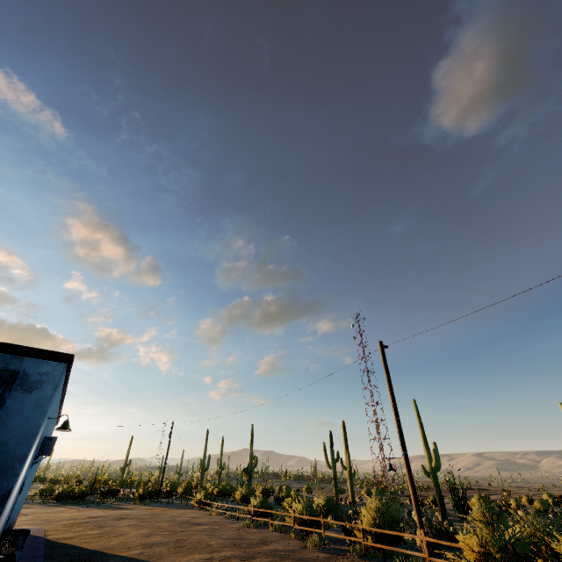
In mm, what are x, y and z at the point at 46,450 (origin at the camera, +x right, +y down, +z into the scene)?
(-8046, 5790, 9625)

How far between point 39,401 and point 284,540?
12693mm

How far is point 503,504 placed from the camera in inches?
1421

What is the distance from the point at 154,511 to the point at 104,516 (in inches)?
277

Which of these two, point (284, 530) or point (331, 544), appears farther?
point (284, 530)

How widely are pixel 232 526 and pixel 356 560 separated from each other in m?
10.7

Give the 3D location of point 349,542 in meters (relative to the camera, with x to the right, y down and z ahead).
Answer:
(3.03, 11.50, 12.37)

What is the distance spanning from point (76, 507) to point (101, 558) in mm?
24831

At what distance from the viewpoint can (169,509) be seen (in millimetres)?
27375

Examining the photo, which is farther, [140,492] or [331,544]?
[140,492]

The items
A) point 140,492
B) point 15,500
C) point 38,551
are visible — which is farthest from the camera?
point 140,492

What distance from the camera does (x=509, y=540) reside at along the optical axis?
7.21 metres

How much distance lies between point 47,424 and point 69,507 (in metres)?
26.9

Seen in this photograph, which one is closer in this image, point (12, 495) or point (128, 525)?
point (12, 495)

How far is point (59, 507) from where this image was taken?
26.9m

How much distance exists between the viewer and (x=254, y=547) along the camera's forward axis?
36.8 feet

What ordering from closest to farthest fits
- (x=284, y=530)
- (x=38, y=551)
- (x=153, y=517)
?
(x=38, y=551)
(x=284, y=530)
(x=153, y=517)

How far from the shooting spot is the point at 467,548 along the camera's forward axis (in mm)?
7355

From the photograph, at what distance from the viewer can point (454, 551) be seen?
12484 millimetres

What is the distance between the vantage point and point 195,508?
94.2 ft

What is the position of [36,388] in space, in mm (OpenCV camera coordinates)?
(-6442, 2834, 7402)

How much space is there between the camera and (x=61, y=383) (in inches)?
333

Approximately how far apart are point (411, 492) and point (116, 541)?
12.2 m
